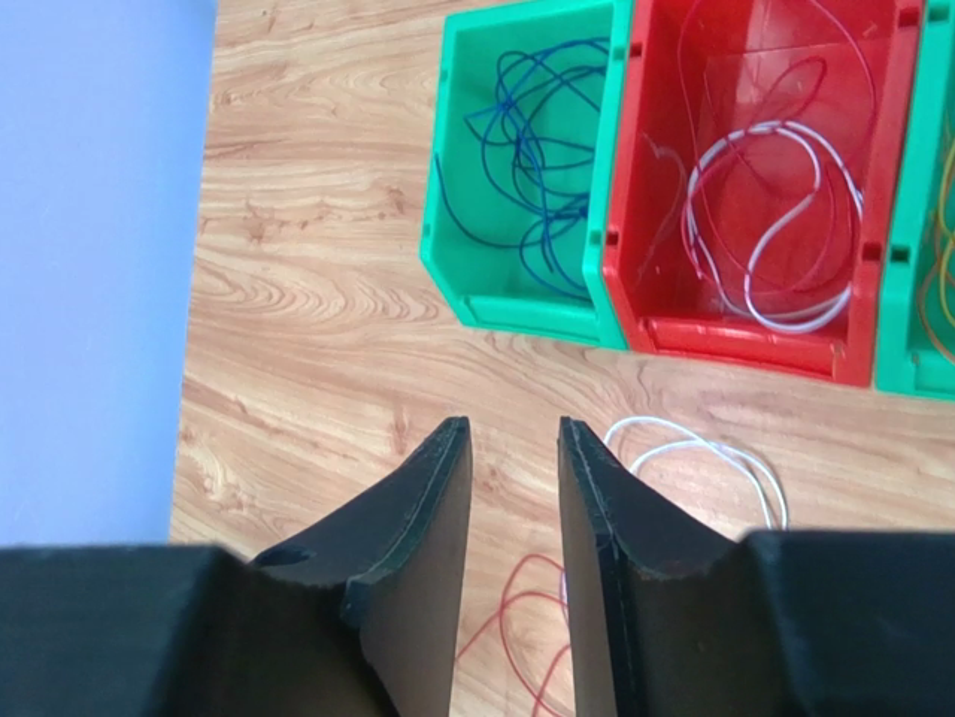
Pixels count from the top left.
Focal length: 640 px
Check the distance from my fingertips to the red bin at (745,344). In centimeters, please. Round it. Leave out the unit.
20
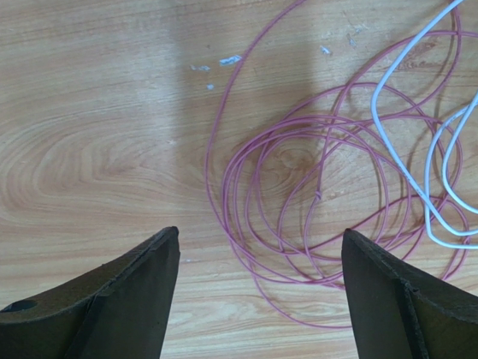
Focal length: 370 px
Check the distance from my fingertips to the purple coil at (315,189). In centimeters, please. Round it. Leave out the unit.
4
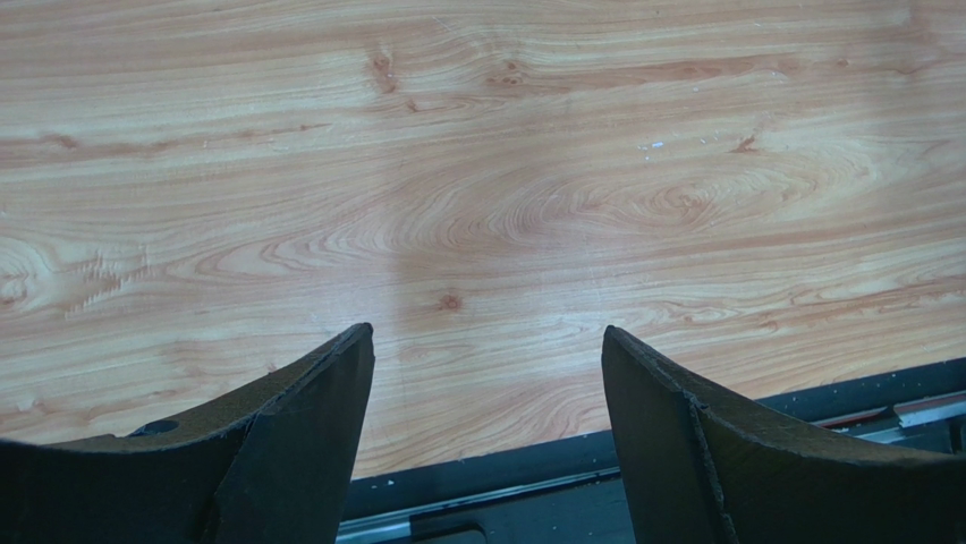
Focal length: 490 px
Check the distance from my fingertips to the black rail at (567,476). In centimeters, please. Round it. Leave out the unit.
28
